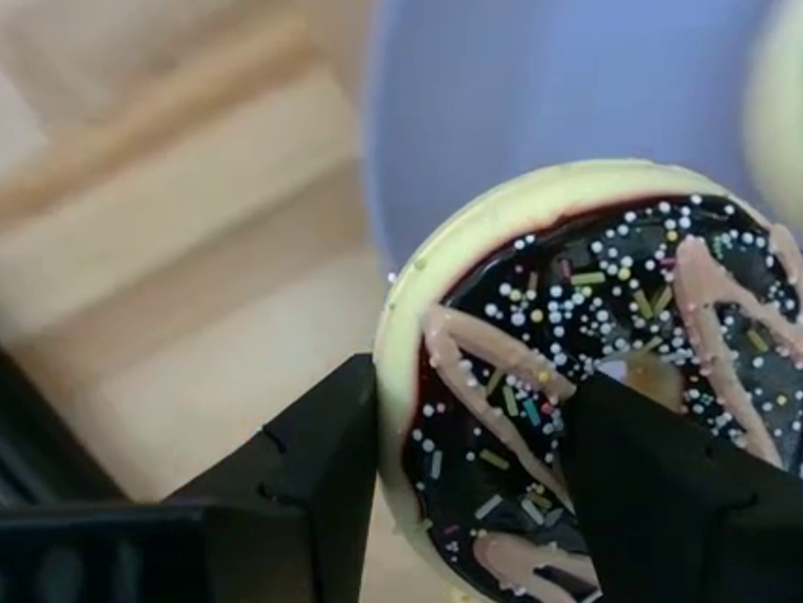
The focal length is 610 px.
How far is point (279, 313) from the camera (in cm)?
18.2
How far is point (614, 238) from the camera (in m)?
0.09
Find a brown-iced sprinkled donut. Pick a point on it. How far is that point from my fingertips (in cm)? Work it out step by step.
Where the fingertips would meet: at (475, 384), depth ≈ 11.0 cm
Brown-iced sprinkled donut: at (607, 264), depth ≈ 8.7 cm
Ahead = object depth - fingertip depth = 8.7 - 11.0 = -2.3 cm
Right of the fingertips ≈ 1.7 cm
Down from the fingertips ≈ -2.1 cm
Total distance = √(ahead² + right² + down²) = √((-2.3)² + 1.7² + (-2.1)²) = 3.5 cm
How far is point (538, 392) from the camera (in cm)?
8.9
